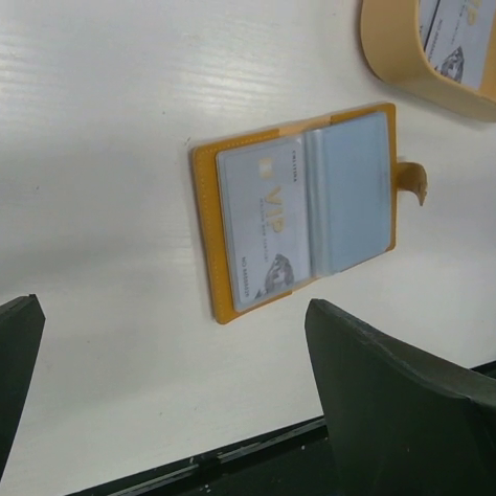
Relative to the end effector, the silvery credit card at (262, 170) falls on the right.
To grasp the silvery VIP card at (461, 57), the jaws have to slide right.
